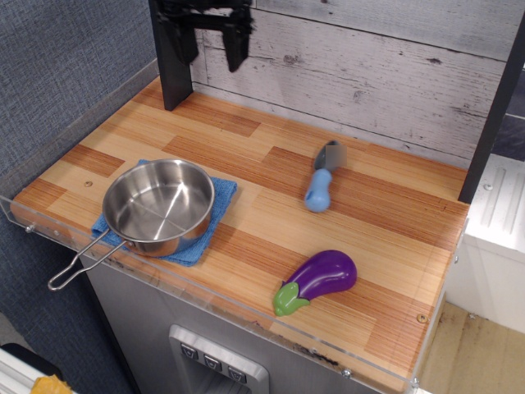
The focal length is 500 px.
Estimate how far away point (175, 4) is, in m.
0.450
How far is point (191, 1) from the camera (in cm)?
43.8
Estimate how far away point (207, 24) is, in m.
0.458
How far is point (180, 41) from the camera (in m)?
0.481
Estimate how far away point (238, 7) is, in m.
0.428
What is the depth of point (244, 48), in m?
0.478
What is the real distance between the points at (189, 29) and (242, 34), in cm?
6.9
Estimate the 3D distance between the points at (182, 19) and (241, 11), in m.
0.061
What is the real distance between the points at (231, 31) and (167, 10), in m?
0.072
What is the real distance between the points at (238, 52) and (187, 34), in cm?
6.5
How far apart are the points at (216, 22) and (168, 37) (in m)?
0.055
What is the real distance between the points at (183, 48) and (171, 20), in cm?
3.2
